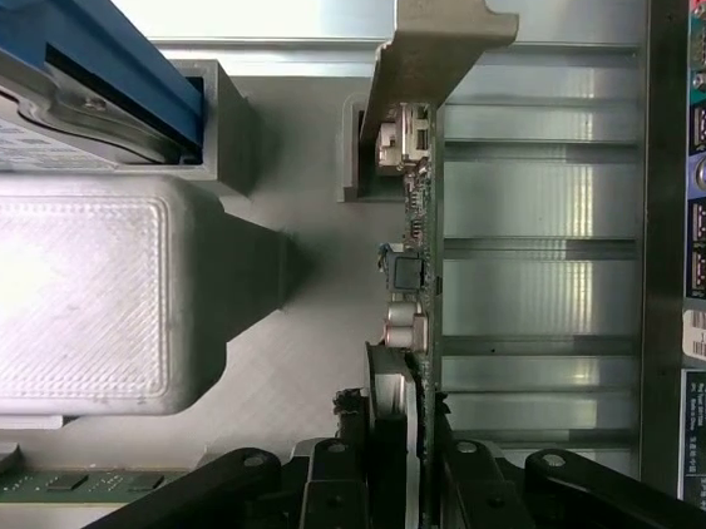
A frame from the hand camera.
range the gpu near (413, 276) to the spot at pixel (592, 267) ... 4 inches
farther of the spot at pixel (699, 307) and the gpu near (413, 276) ... the spot at pixel (699, 307)
the spot at pixel (592, 267) camera range ... 8 inches
